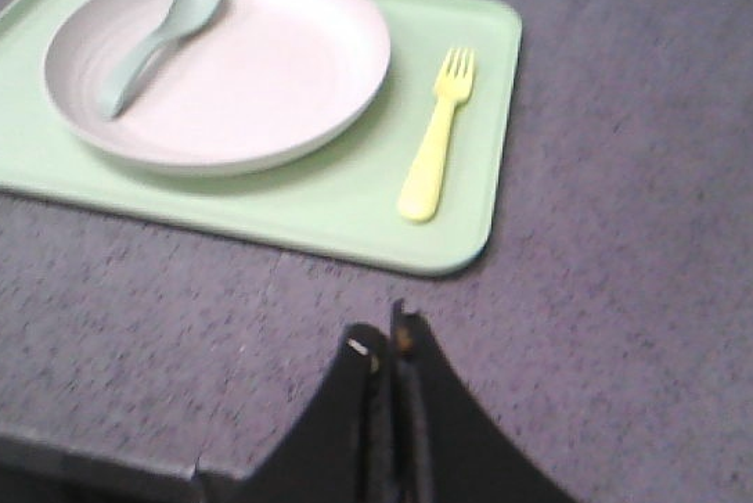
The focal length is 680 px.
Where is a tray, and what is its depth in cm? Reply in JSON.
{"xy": [325, 203], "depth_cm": 40.1}
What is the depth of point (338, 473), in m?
0.071
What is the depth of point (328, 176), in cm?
41.6
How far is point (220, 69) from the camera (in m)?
0.482
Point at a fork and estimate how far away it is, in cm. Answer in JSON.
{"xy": [421, 191], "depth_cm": 40.4}
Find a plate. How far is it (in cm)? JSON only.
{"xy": [288, 64], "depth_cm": 48.9}
